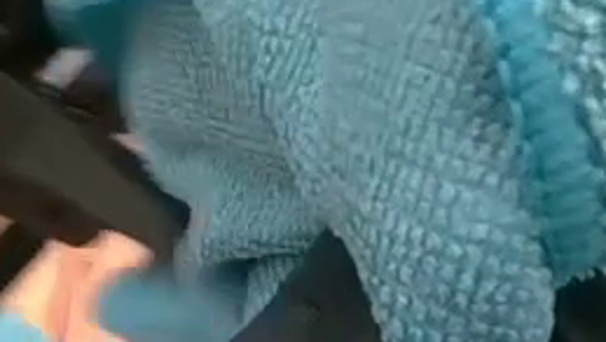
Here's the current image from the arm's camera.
**Question:** Please tell me the depth of the spot at (361, 312) as seen from the camera.
a: 39 mm
b: 21 mm
c: 71 mm
d: 11 mm
**Answer:** c

**Question:** Give the depth of the spot at (548, 132) relative to the camera.
a: 37 mm
b: 71 mm
**Answer:** b

**Question:** how far the spot at (579, 169) from the spot at (464, 146)
a: 44 mm
b: 22 mm
c: 88 mm
d: 11 mm
**Answer:** d

**Question:** If you measured straight from the spot at (303, 268) to the spot at (546, 303) with a ruler, what would you get in millimeters? No need to be exact.
**Answer:** 25 mm

